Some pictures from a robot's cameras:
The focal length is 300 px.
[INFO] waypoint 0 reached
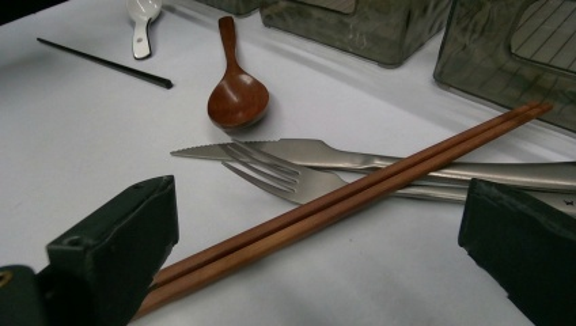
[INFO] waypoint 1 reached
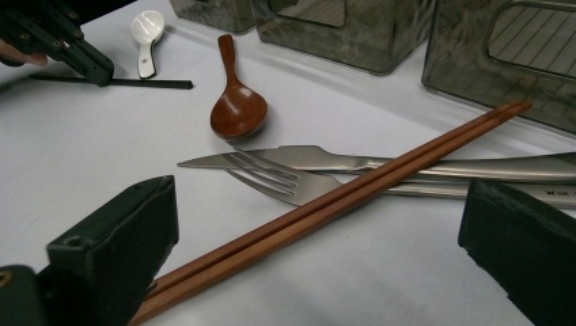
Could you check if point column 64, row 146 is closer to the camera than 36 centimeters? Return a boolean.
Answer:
True
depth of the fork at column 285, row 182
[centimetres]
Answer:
17.1
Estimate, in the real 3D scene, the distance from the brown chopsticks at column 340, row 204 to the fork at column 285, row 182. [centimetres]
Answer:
4.0
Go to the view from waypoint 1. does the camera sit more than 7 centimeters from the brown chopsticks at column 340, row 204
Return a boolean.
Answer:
True
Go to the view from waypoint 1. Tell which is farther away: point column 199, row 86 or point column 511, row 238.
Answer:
point column 199, row 86
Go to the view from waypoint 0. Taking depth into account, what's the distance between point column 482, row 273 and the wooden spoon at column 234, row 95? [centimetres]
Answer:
16.9
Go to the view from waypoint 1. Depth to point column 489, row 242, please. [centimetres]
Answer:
7.5
